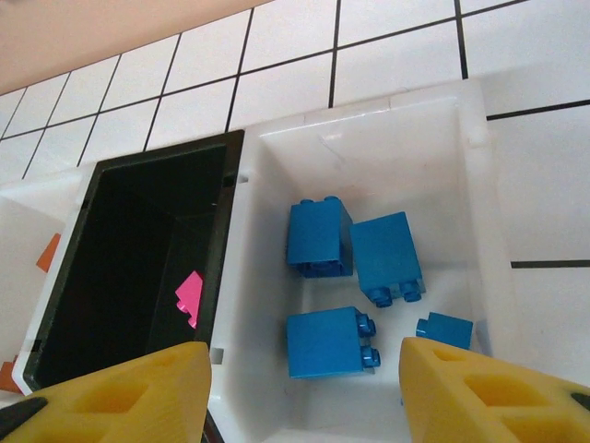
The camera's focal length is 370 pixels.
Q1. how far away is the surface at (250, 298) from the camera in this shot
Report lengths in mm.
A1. 179 millimetres

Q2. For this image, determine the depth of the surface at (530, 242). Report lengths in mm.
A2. 198 millimetres

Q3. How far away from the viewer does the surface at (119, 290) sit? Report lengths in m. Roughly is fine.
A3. 0.25 metres

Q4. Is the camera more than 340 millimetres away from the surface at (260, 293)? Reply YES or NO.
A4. NO

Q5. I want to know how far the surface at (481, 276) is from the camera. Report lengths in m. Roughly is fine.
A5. 0.13 metres

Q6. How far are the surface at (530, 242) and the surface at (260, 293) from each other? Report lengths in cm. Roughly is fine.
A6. 15 centimetres

